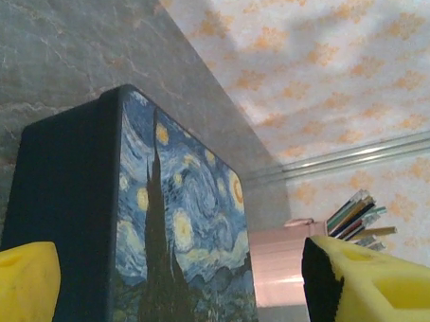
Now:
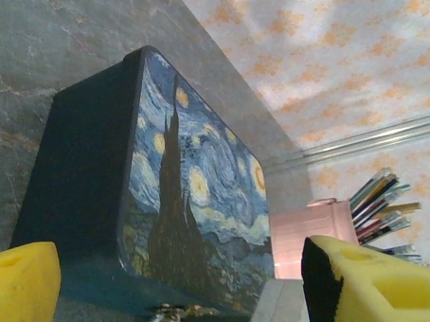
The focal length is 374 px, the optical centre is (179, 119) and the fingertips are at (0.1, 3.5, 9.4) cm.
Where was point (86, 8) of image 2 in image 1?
[67, 18]
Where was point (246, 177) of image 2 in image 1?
[226, 197]
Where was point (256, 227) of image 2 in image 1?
[236, 248]
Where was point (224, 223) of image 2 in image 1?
[208, 259]
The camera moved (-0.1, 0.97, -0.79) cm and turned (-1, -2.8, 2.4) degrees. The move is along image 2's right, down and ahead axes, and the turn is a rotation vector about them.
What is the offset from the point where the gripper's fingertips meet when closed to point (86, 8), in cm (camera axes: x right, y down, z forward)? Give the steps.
Same point in image 1: (67, 18)
Lens distortion: small
With the camera's turn undone = (67, 18) rotated by (1, 2.8, -2.4) degrees = (82, 17)
Parallax in y = 17 − 8 = 9 px, too small to triangulate
Estimated depth ≈ 30.6 cm
Right of the camera = (x − centre x) × depth ÷ focal length = (86 − 179) × 30.6 ÷ 374 = -7.6 cm
Down from the camera = (y − centre y) × depth ÷ focal length = (8 − 119) × 30.6 ÷ 374 = -9.1 cm
Offset = (right, down, depth) − fingertips = (-7.6, -9.1, 30.6) − (0.1, 3.5, 9.4) = (-7.7, -12.6, 21.2) cm
If I closed now, would that point be between the fingertips? no
